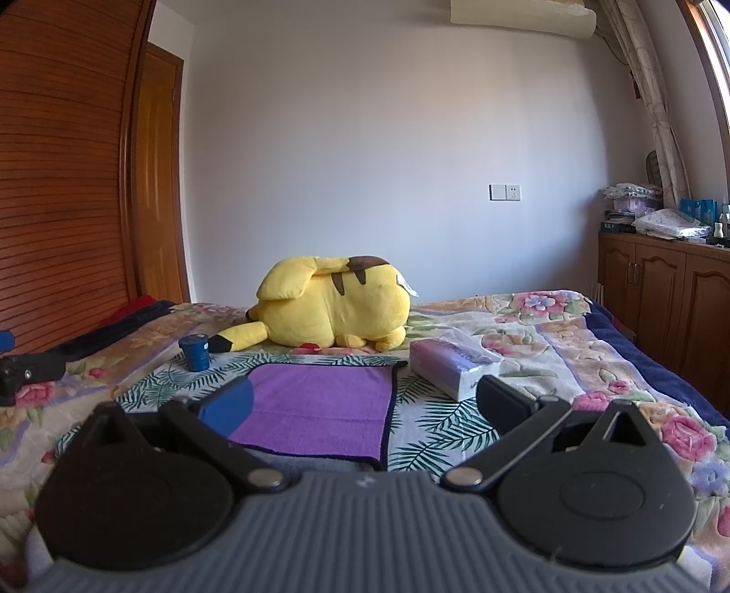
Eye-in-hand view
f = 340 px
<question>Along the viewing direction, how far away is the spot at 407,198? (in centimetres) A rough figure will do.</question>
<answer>167cm</answer>
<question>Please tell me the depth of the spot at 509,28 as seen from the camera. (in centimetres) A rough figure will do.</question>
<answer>132cm</answer>
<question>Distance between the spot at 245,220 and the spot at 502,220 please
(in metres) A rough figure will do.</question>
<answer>1.41m</answer>
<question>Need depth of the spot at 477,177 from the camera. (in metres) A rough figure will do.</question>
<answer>1.59m</answer>
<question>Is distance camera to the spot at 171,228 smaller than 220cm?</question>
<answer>yes</answer>
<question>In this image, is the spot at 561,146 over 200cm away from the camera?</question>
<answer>no</answer>
